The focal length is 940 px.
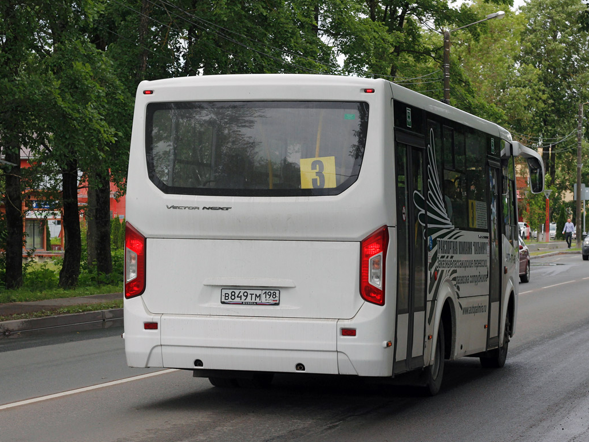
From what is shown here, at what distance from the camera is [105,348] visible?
13044 millimetres

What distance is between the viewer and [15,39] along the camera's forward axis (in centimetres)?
1988

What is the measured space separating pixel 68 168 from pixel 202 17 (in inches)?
250

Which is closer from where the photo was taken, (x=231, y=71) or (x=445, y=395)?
(x=445, y=395)

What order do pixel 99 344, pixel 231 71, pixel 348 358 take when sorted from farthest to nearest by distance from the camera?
pixel 231 71
pixel 99 344
pixel 348 358

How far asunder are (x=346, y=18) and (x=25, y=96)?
1679 centimetres

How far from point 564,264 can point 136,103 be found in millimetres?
36160

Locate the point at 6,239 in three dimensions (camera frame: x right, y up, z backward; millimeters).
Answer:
(-7990, -500, -26211)

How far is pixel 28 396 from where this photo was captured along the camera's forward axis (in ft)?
29.2

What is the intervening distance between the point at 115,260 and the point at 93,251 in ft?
3.46

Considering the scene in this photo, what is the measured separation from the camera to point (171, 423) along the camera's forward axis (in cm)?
745

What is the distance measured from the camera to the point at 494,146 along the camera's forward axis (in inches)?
429

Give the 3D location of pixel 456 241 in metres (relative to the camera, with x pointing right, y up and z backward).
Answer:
(1.62, -0.20, -9.36)

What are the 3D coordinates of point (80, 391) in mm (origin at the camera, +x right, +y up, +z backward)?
(-2072, -1654, -9125)

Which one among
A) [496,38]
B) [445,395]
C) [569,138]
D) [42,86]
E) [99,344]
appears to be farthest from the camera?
[569,138]

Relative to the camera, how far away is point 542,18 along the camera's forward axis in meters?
70.8

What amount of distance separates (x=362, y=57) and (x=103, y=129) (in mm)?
16640

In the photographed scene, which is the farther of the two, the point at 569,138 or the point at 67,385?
the point at 569,138

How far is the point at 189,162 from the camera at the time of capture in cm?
802

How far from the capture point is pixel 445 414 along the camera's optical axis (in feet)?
26.8

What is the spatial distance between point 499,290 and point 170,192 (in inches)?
189

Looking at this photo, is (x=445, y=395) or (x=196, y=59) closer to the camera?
(x=445, y=395)

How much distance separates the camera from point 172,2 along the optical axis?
89.0 feet
